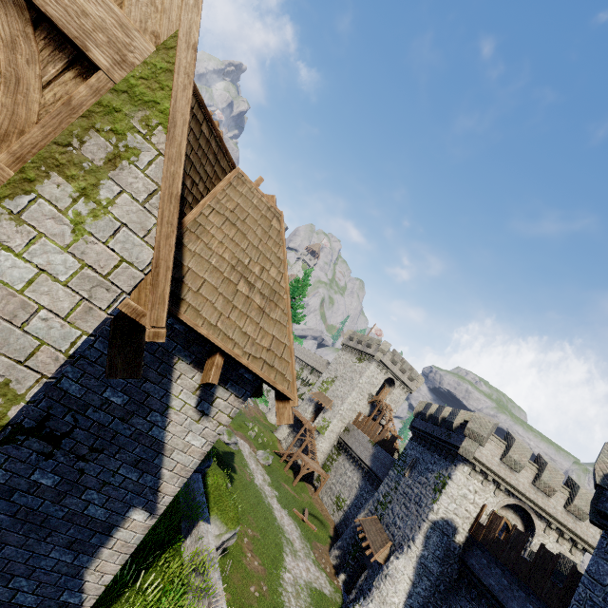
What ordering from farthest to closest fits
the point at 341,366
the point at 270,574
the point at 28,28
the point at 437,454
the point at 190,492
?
the point at 341,366 > the point at 437,454 > the point at 270,574 > the point at 190,492 > the point at 28,28

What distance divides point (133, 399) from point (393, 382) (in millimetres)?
49644

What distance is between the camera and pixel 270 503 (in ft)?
96.6

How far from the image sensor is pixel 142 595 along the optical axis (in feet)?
23.1

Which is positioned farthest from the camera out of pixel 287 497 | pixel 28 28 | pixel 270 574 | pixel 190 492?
pixel 287 497

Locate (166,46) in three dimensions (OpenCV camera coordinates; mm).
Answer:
(-966, -1815, 2139)

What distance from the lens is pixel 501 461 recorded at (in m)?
21.5

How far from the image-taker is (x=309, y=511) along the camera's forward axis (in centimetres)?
3444

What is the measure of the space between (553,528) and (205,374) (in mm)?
28222

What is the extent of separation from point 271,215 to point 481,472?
80.0 ft

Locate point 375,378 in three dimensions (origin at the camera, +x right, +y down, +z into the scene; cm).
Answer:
(1130, 1175, 4791)

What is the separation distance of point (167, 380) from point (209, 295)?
5.36ft

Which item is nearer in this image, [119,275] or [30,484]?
[119,275]

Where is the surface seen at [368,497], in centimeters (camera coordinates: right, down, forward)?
(713, 2148, 3378)

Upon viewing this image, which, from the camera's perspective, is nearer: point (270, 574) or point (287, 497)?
point (270, 574)

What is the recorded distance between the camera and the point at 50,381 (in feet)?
6.86

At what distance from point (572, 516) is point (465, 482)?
284 inches

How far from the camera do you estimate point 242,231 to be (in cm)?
630

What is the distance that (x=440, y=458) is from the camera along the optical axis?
24.4 meters

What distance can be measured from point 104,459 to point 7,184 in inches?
186

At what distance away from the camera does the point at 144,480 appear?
5.26 m

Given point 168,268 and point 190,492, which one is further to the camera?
point 190,492

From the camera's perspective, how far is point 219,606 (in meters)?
8.59
